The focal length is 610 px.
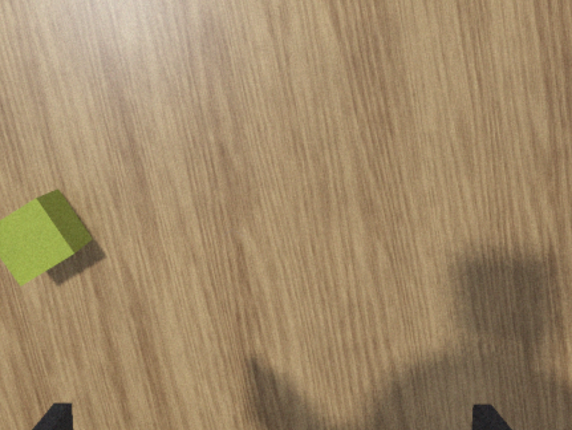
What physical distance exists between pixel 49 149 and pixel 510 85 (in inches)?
8.39

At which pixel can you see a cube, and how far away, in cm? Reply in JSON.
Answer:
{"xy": [37, 236], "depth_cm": 25.7}

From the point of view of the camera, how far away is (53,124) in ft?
0.907

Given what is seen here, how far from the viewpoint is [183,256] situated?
11.40 inches

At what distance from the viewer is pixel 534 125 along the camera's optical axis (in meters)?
0.284

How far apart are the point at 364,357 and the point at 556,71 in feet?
0.529

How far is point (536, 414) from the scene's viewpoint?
310mm

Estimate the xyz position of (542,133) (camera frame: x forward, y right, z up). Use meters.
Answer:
(0.285, 0.118, 0.038)

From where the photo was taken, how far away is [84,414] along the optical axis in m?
0.303

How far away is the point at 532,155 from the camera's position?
0.286 meters

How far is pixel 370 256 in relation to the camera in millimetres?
293

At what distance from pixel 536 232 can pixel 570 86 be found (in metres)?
0.069

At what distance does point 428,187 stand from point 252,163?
8.3cm

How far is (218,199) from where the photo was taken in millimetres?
285

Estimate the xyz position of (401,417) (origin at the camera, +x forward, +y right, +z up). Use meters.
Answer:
(0.308, 0.058, -0.103)
